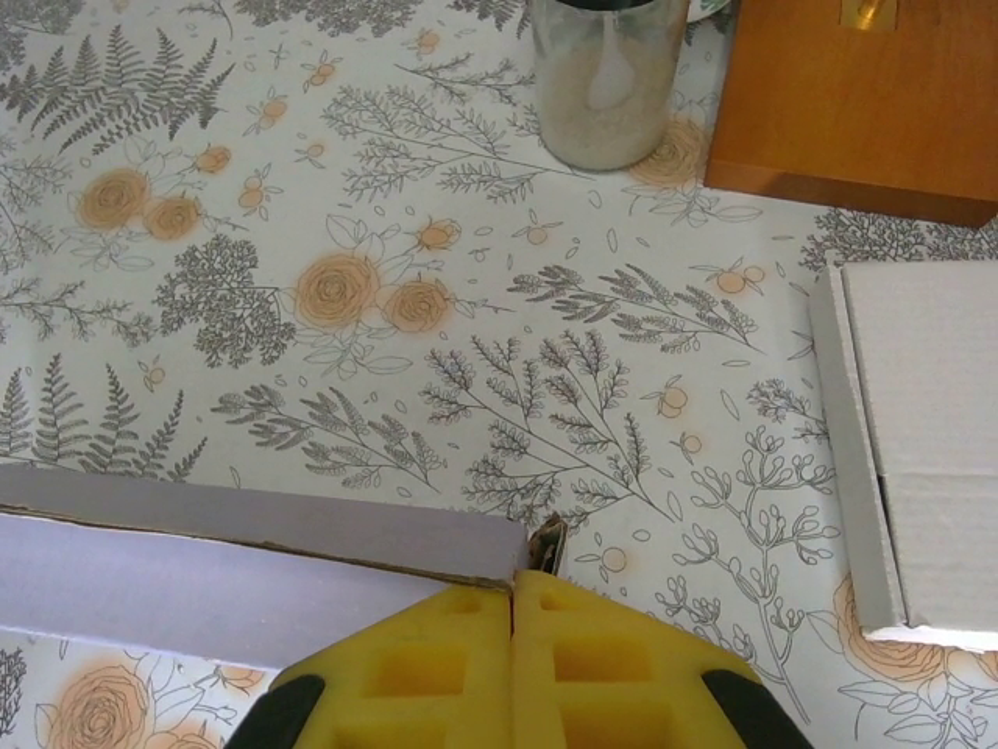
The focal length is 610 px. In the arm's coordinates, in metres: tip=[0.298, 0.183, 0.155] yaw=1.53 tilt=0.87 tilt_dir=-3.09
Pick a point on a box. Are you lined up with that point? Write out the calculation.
Box: at (906, 331)
Going straight down, the gripper lands at: (553, 632)
Offset right in the picture ≈ 0.133 m
Offset up in the picture ≈ 0.095 m
Picture right, in the arm's axes = (cos(yaw), sin(yaw)) = (cos(1.53), sin(1.53)) = (0.041, 0.999)
Picture up, in the arm's axes = (-sin(yaw), cos(yaw)) = (-0.999, 0.041)
Move = offset right × picture right + offset up × picture up = 0.133 × (0.041, 0.999) + 0.095 × (-0.999, 0.041) = (-0.089, 0.137) m
New position = tip + move = (0.298, 0.183) + (-0.089, 0.137) = (0.209, 0.320) m
Length of the move = √((-0.089)² + 0.137²) = 0.163 m
Lined up (within 0.02 m)? 0.163 ≥ 0.02, so no
